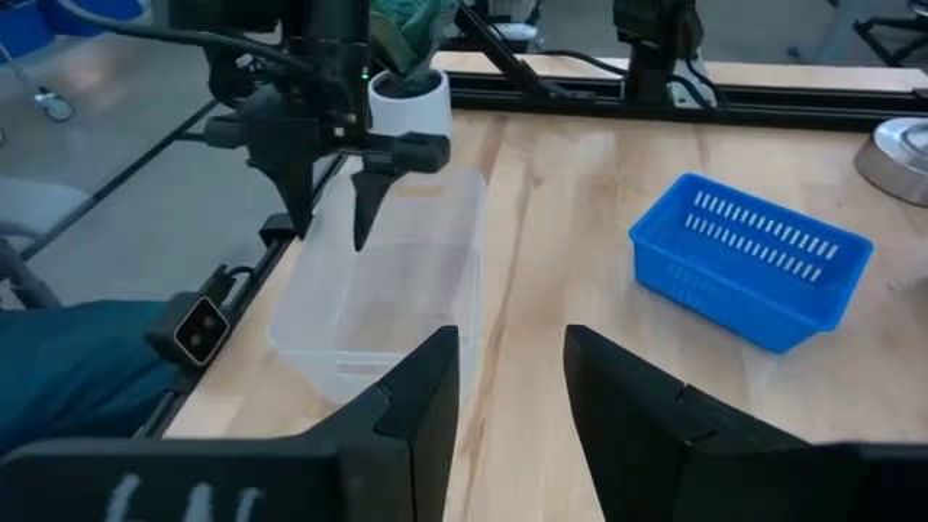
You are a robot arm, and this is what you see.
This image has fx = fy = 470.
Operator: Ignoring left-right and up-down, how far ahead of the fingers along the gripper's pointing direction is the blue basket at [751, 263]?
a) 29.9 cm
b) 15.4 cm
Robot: a)
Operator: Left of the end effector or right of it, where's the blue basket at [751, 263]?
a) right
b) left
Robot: a)
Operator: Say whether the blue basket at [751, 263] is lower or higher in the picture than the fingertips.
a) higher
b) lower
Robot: a)
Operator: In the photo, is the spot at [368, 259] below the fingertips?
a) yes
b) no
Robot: b)
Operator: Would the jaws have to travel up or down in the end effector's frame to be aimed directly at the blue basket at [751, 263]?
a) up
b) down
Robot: b)
